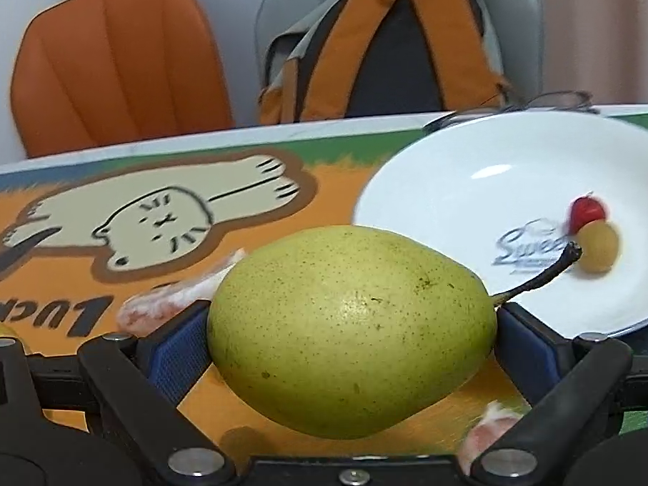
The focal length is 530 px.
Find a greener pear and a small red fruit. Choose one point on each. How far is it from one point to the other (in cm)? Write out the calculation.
Greener pear: pixel (349, 329), depth ≈ 10.9 cm
Small red fruit: pixel (587, 212), depth ≈ 27.9 cm
Gap across the image ≈ 13.2 cm
Depth gap = 27.9 − 10.9 = 17.0 cm
Straight-line distance = √(gap across the image² + depth gap²) = √(13.2² + 17.0²) = 21.5 cm
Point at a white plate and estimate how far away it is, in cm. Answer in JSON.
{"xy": [481, 179], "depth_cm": 34.2}
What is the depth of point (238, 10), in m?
1.074
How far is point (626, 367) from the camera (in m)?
0.080
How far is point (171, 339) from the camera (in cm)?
10.9
